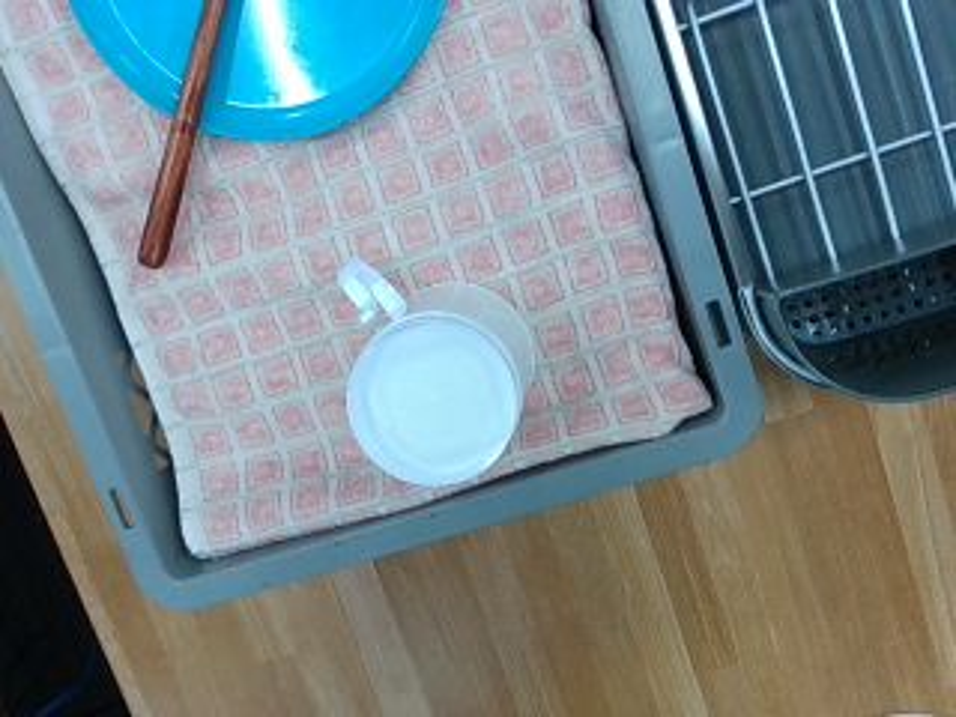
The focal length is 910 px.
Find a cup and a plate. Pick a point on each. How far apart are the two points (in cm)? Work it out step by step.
Cup: at (437, 395), depth ≈ 34.9 cm
Plate: at (270, 55), depth ≈ 40.0 cm
Offset across the image ≈ 16.5 cm
Depth offset = 40.0 - 34.9 = 5.1 cm
Total distance = √(offset across the image² + depth offset²) = √(16.5² + 5.1²) = 17.3 cm
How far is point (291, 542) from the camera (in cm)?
42.9
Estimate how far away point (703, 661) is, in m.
0.547
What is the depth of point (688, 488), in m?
0.522
